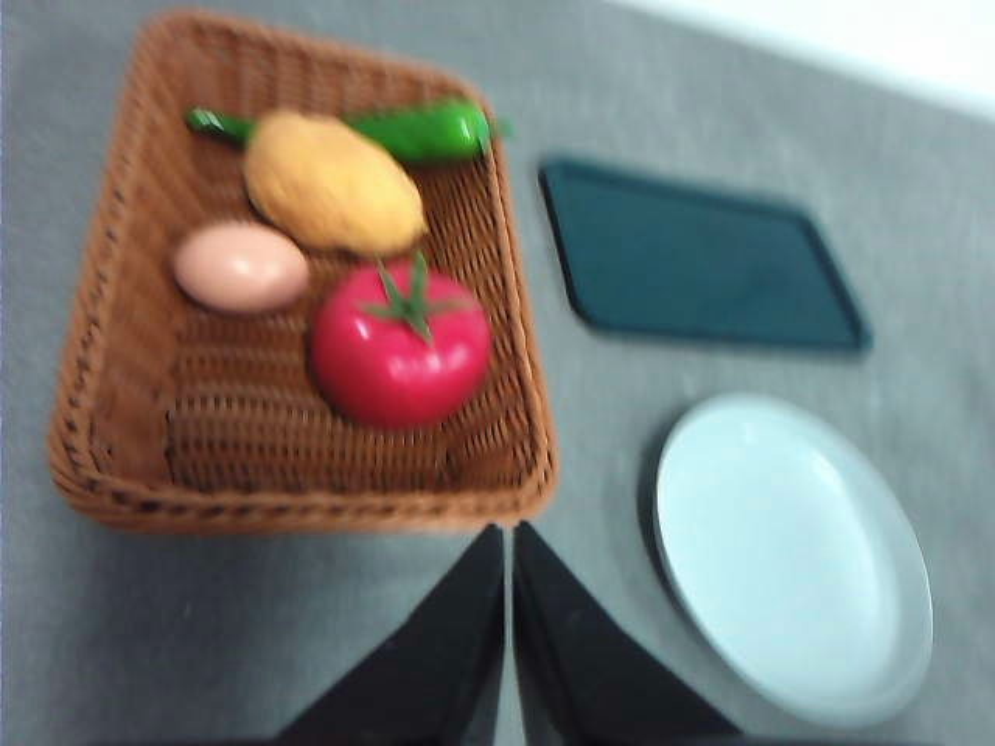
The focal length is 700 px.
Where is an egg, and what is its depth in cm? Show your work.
Position in the image: (237, 268)
Edge pixels: (240, 223), (240, 313)
Size in pixels = 313 − 223 = 90 px
Real size ≈ 4.2 cm
Depth = focal length × real size ÷ size in pixels = 700 × 4.2 ÷ 90 = 32.7 cm
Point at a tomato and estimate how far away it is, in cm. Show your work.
Position in the image: (401, 334)
Edge pixels: (337, 408), (461, 284)
Size in pixels = √((461 − 337)² + (408 − 284)²) = 175 px
Real size ≈ 8.1 cm
Depth = focal length × real size ÷ size in pixels = 700 × 8.1 ÷ 175 = 32.4 cm
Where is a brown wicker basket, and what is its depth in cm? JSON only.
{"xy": [195, 428], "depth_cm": 32.0}
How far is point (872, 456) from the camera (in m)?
0.502
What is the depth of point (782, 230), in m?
0.606
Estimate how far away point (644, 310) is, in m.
0.483
